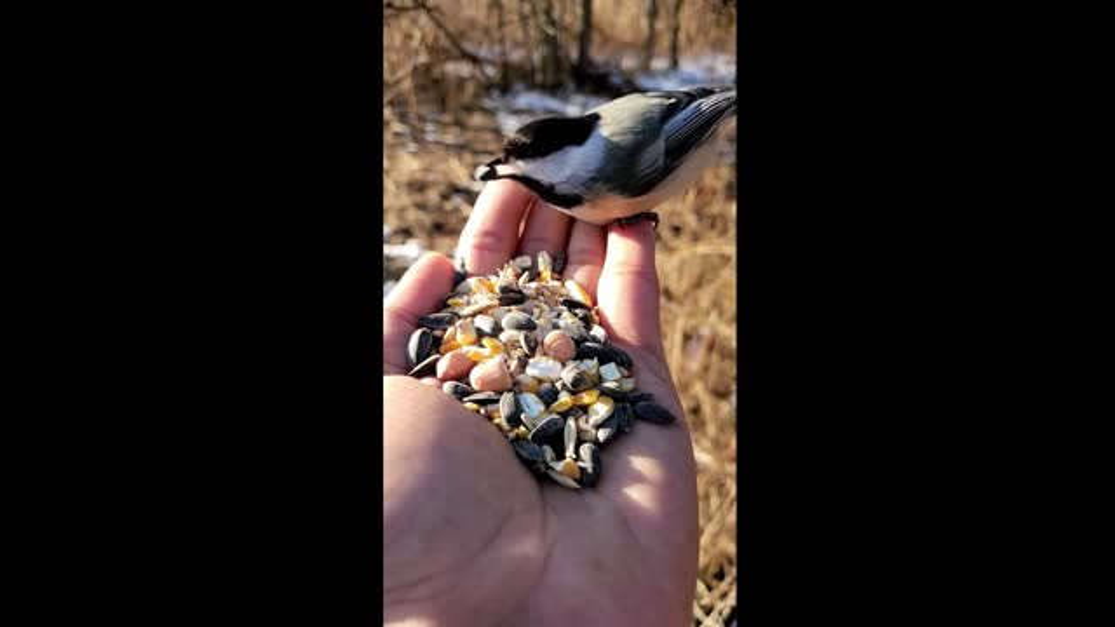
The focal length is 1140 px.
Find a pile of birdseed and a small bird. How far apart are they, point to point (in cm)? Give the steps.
Pile of birdseed: pixel (533, 368), depth ≈ 32.1 cm
Small bird: pixel (617, 154), depth ≈ 38.3 cm
Gap across the image ≈ 7.4 cm
Depth gap = 38.3 − 32.1 = 6.2 cm
Total distance = √(gap across the image² + depth gap²) = √(7.4² + 6.2²) = 9.7 cm
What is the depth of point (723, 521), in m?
0.413
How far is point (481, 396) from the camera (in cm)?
31.2
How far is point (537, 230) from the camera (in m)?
0.394
